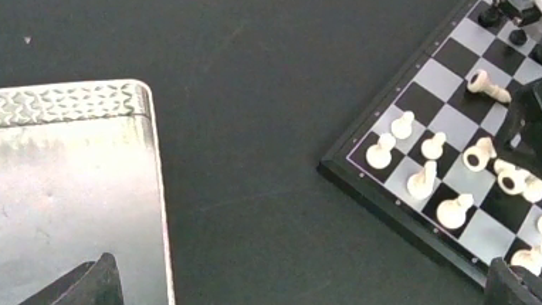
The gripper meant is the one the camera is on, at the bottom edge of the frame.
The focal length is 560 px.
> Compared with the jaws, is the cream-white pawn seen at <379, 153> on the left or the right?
right
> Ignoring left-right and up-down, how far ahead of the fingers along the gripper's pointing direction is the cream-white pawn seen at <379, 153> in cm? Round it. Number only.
27
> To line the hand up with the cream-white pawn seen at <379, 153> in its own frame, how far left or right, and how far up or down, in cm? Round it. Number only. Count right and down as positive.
[5, 14]
